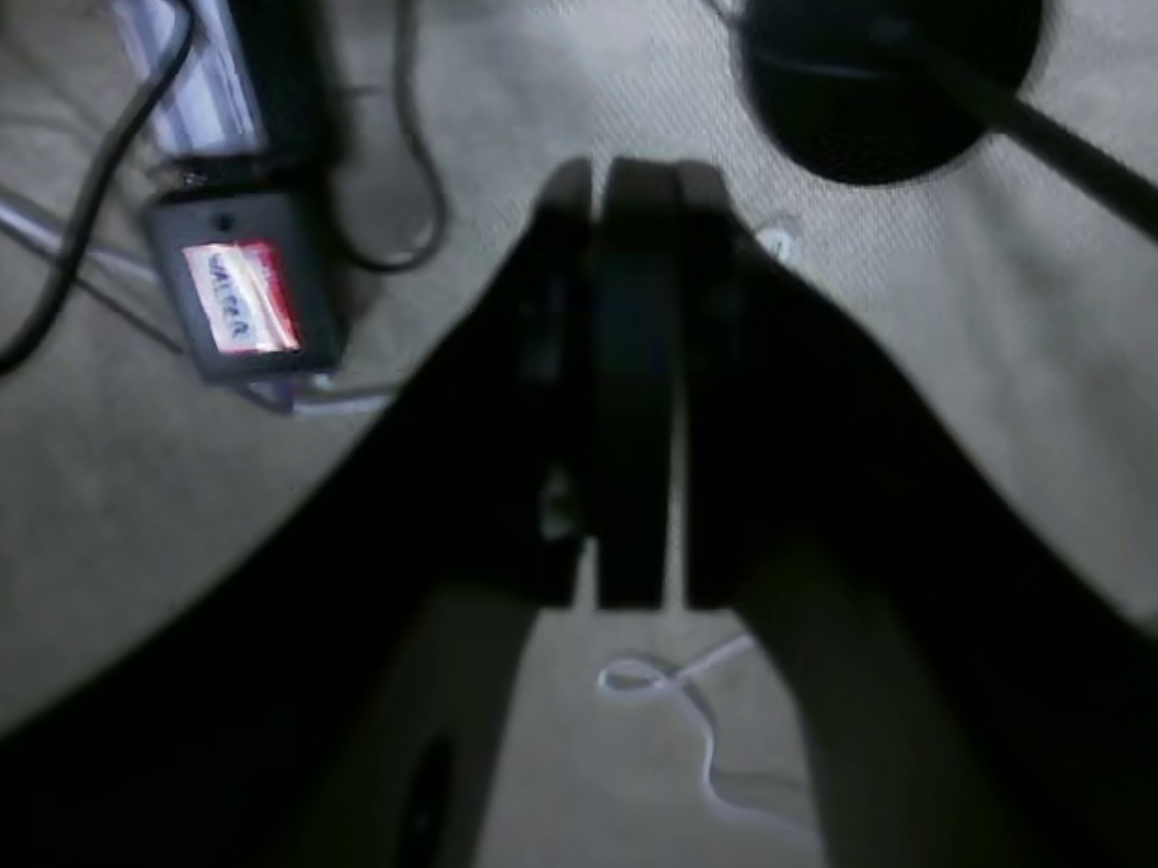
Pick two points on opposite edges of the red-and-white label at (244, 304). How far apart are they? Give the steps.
Physical size ~ 7.5 cm
Endpoints: (228, 244), (258, 353)
Apparent size = sqrt((258 - 228)**2 + (353 - 244)**2) = 113 px
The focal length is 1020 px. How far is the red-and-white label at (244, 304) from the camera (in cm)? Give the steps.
Depth = focal length * physical size / apparent size = 1020 * 7.5 / 113 = 67.7 cm
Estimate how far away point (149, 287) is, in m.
0.734
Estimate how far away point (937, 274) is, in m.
0.815
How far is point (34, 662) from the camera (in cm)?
89.4
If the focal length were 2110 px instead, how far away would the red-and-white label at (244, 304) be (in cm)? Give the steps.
Depth = focal length * physical size / apparent size = 2110 * 7.5 / 113 = 140.0 cm
